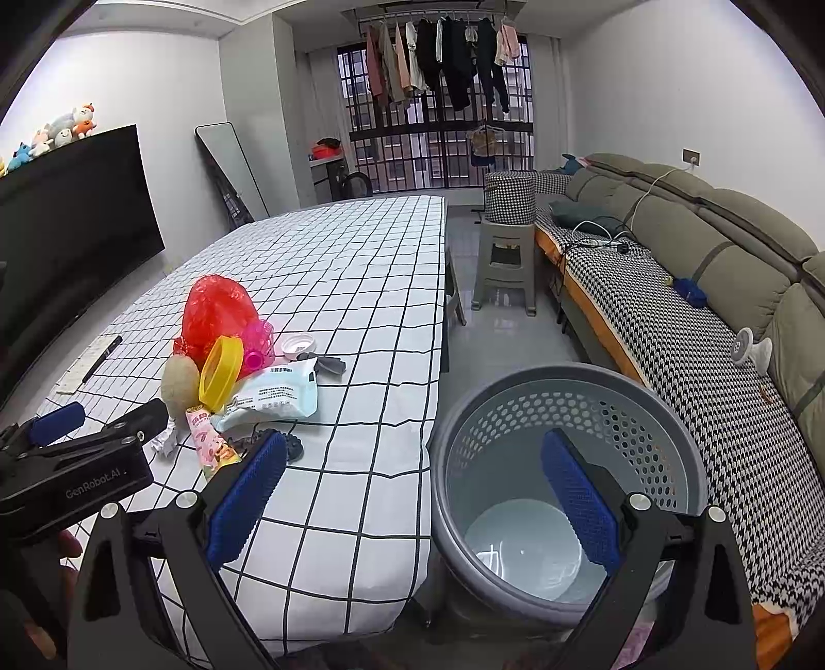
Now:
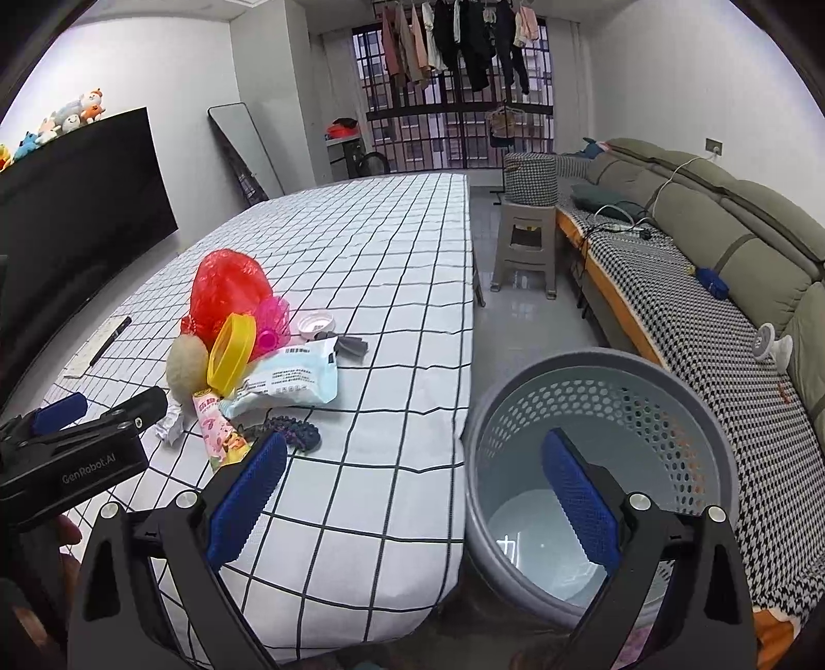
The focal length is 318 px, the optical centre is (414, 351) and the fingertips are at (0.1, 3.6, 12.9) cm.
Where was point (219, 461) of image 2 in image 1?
[211, 469]
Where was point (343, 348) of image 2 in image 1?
[323, 368]
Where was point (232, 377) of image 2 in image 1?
[222, 394]
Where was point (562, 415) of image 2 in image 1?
[532, 426]
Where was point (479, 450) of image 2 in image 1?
[448, 458]
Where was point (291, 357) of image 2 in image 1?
[275, 376]
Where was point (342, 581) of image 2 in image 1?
[323, 576]
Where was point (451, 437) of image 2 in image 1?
[419, 446]
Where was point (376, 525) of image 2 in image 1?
[352, 525]
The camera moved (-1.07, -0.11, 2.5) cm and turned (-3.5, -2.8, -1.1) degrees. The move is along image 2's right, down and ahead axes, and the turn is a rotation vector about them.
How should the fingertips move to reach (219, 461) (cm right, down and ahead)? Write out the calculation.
In image 1: (211, 469)
Lens distortion: too large to triangulate
Depth ~ 18.7 cm
Right of the camera ~ -14.0 cm
Down from the camera ~ 7.9 cm
Offset = (right, down, depth) - fingertips = (-14.0, 7.9, 18.7) - (0.1, 3.6, 12.9) = (-14.1, 4.3, 5.8) cm
Would closing now pinch that exact spot? no
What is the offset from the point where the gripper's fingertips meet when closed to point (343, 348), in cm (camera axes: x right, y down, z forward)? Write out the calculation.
In image 1: (323, 368)
Lens distortion: small
With the camera's turn undone = (323, 368) rotated by (3.5, 2.8, 1.1) degrees = (340, 347)
Parallax in x = 340 - 343 = -3 px, too small to triangulate
Depth ~ 27.4 cm
Right of the camera = (x - centre x) * depth / focal length = (343 - 414) * 27.4 / 318 = -6.1 cm
Down from the camera = (y - centre y) * depth / focal length = (348 - 351) * 27.4 / 318 = -0.3 cm
Offset = (right, down, depth) - fingertips = (-6.1, -0.3, 27.4) - (0.1, 3.6, 12.9) = (-6.2, -3.9, 14.5) cm
Would closing now pinch that exact spot? no
